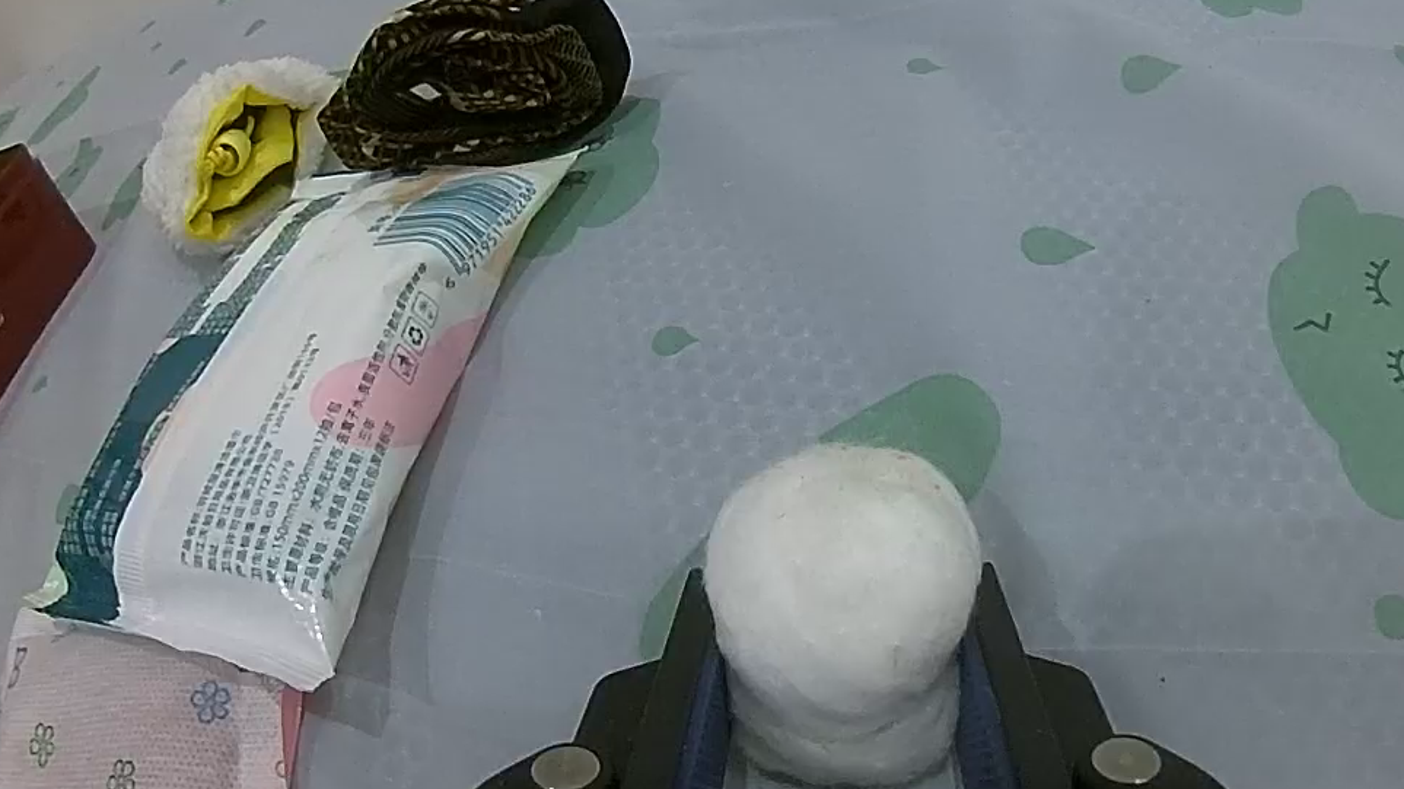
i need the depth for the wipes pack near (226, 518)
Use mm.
The depth is 122 mm.
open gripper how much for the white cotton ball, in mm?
Best guess: 29 mm.
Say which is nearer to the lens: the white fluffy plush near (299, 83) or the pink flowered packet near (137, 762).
Should be the pink flowered packet.
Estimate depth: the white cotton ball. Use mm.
Its depth is about 97 mm.
